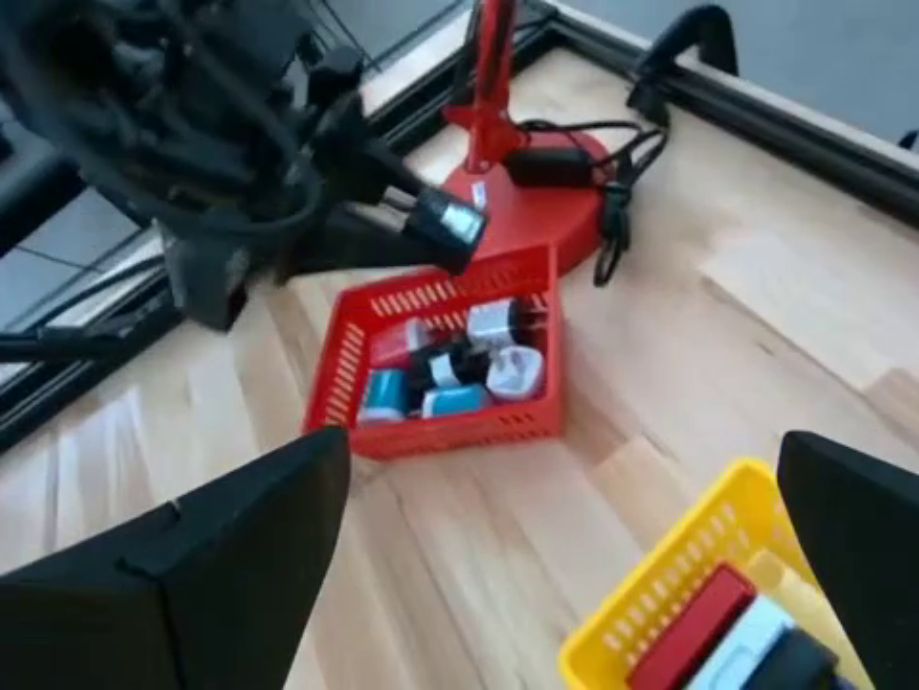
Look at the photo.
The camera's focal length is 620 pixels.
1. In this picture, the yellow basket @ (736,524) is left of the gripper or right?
Right
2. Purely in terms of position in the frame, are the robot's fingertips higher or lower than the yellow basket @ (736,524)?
Higher
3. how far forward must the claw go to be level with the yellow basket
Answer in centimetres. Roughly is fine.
About 12 centimetres
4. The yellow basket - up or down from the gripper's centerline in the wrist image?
Down
